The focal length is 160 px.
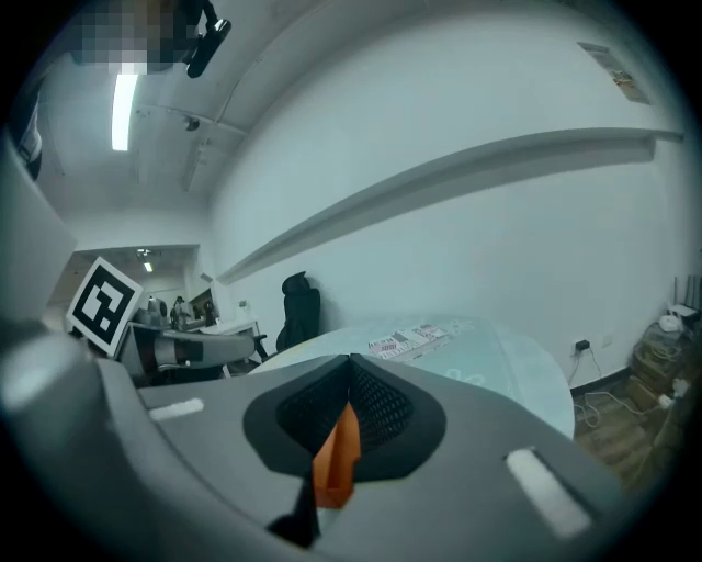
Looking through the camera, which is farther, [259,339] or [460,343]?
[259,339]

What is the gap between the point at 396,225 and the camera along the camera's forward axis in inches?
36.16

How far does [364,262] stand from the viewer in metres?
1.046

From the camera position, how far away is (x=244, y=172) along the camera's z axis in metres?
1.516

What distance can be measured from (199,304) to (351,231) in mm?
5201

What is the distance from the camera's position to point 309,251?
1.284 meters

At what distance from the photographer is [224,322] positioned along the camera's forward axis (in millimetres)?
2149

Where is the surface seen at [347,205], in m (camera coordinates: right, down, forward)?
(-0.030, -0.441, 0.985)

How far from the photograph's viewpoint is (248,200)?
1468 millimetres

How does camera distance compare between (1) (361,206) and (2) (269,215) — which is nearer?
(1) (361,206)

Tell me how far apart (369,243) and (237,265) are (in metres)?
1.671

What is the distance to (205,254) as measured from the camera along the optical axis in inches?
87.73

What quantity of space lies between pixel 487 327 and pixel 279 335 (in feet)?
4.089

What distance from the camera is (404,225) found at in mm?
895

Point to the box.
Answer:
(333, 461)

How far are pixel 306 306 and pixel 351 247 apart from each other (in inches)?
21.00

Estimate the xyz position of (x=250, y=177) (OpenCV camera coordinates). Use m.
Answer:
(-1.064, -1.043, 1.430)

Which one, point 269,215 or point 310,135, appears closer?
point 310,135
